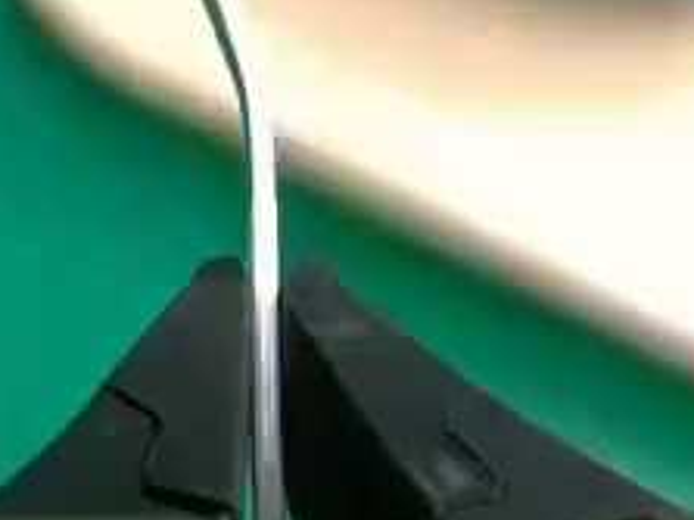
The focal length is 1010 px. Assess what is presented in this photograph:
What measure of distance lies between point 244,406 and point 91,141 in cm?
17.2

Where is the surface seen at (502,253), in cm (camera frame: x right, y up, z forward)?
(3.5, 0.2, 24.6)

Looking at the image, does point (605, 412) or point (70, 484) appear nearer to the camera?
point (70, 484)

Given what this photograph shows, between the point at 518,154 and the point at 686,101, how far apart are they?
68 mm

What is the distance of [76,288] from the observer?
0.703 feet

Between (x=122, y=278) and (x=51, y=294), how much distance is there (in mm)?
16

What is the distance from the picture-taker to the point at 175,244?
0.23 meters

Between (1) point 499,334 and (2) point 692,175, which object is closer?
(1) point 499,334

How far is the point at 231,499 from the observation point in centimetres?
6.2

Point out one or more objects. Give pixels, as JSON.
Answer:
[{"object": "fork", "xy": [262, 188]}]

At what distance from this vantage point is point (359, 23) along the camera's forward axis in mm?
283

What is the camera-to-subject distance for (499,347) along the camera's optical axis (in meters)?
0.24

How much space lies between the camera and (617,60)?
0.32 m

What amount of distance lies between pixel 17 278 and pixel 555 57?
0.17m

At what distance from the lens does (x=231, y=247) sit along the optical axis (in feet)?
0.76

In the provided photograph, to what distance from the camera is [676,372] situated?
0.26 metres

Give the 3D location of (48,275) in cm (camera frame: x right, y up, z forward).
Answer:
(-6.4, -0.4, 21.3)

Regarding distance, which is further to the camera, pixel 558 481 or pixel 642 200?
pixel 642 200
